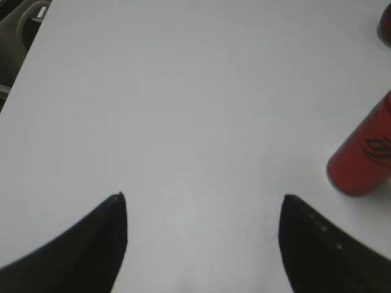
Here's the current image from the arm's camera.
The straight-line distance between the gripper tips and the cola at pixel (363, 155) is 202 mm.
